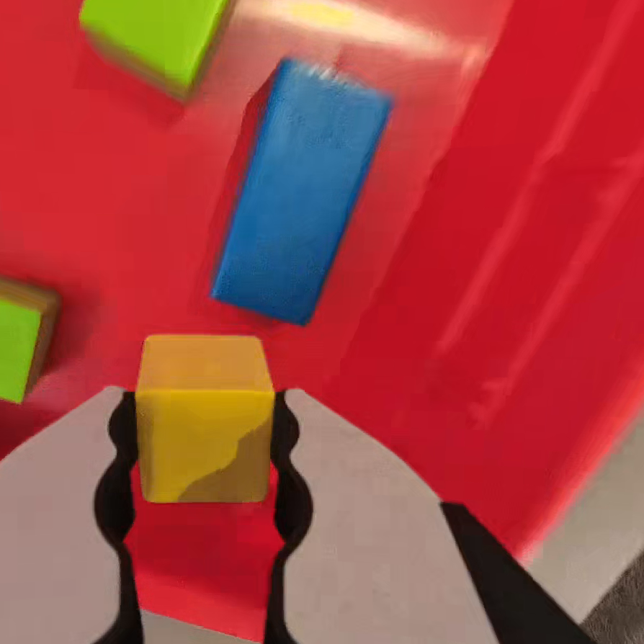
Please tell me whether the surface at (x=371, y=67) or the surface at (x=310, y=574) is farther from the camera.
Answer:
The surface at (x=371, y=67) is the farther one.
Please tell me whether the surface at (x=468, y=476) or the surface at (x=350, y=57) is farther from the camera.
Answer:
The surface at (x=350, y=57) is the farther one.
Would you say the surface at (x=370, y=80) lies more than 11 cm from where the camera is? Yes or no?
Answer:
Yes
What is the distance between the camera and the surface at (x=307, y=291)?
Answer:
Maybe 16.8 cm.
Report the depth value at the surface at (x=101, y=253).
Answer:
The camera is 18.2 cm from the surface at (x=101, y=253).
